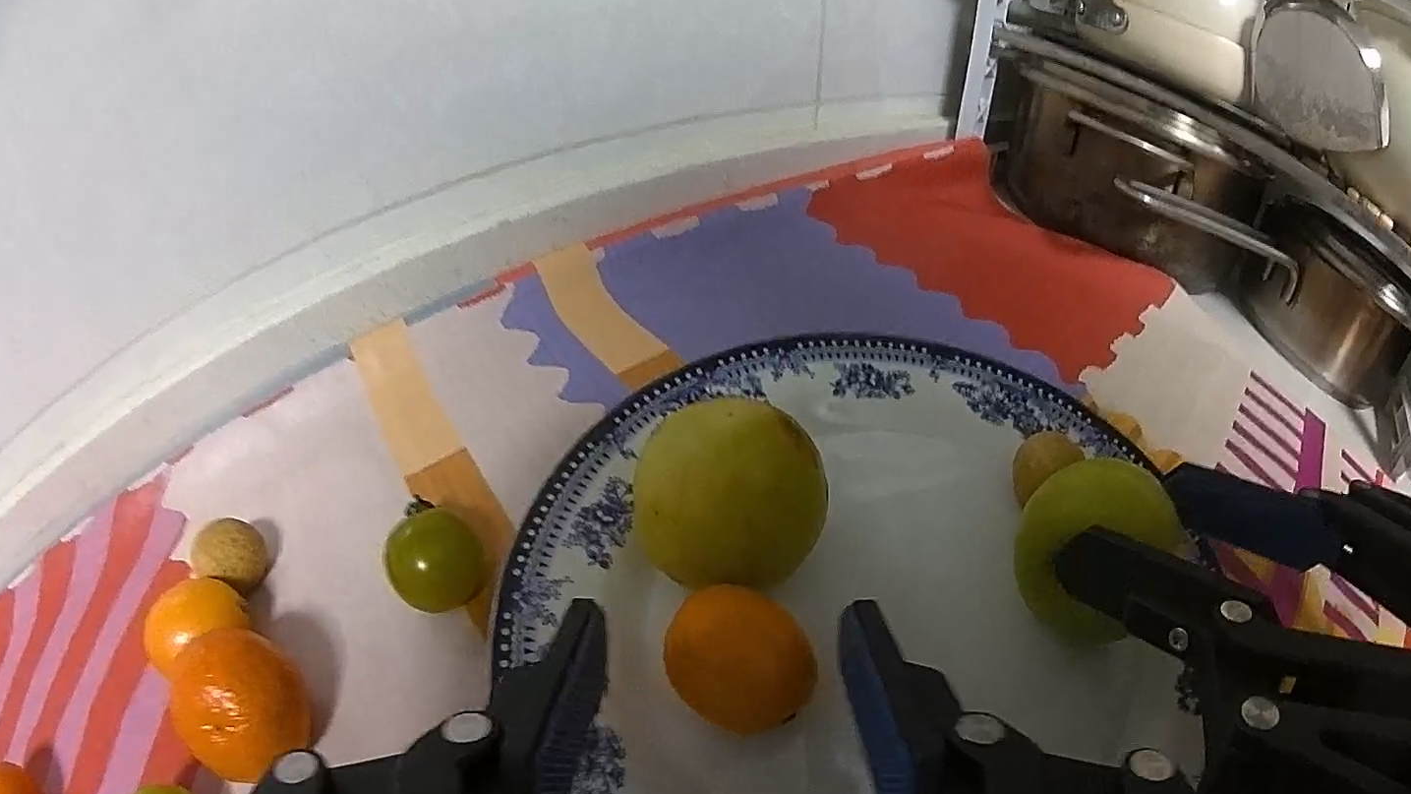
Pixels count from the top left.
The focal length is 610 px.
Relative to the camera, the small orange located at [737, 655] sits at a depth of 12.1 centimetres.
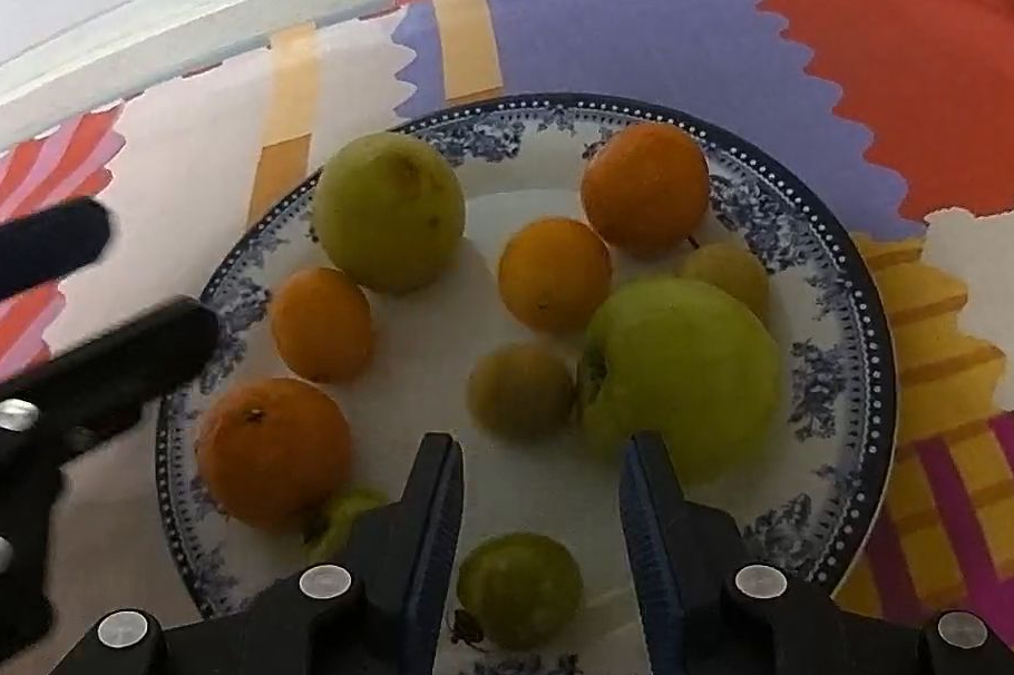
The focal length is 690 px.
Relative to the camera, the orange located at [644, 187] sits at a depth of 19.0 centimetres.
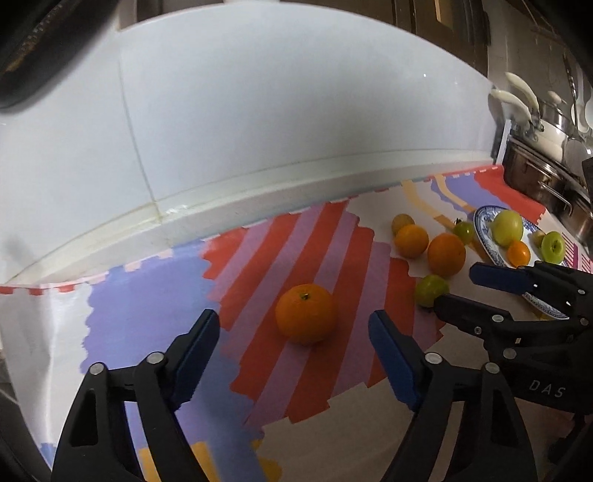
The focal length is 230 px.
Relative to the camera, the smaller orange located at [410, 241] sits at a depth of 19.2 centimetres.
